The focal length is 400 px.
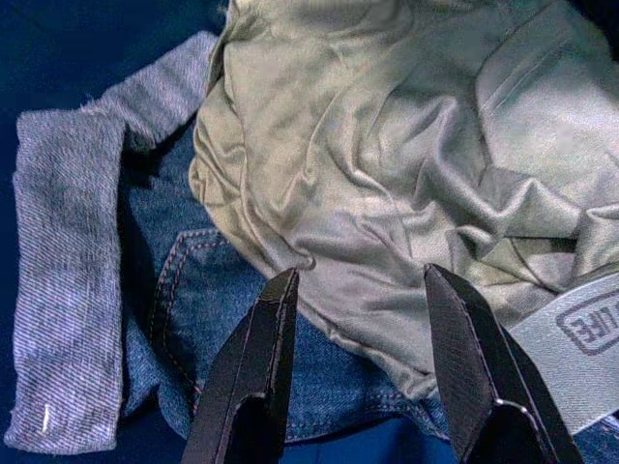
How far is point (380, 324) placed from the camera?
153 mm

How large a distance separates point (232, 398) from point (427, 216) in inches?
4.54

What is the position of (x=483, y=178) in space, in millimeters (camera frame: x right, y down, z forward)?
(68, -22, 158)

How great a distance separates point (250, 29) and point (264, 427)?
0.598ft

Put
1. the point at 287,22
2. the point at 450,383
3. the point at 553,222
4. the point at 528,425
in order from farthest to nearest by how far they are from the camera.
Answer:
1. the point at 287,22
2. the point at 553,222
3. the point at 450,383
4. the point at 528,425

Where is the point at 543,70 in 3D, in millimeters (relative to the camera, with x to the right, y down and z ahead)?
(98, -70, 167)

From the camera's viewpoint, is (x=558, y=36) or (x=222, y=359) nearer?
(x=222, y=359)

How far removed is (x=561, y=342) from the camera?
0.379 ft

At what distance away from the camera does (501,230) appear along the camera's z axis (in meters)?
0.147

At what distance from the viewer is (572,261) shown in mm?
146

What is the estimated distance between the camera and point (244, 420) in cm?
6.8

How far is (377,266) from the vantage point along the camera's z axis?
15.9cm

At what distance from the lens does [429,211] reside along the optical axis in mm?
161

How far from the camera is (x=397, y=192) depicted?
0.164m

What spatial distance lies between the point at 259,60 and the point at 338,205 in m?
0.082

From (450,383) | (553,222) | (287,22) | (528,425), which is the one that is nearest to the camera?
(528,425)

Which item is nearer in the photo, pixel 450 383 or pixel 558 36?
pixel 450 383

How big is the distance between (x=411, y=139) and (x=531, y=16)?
3.16 inches

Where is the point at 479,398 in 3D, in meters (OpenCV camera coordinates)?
(0.031, 0.030, 0.073)

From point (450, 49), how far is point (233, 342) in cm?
16.1

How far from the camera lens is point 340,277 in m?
0.162

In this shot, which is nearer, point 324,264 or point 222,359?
point 222,359
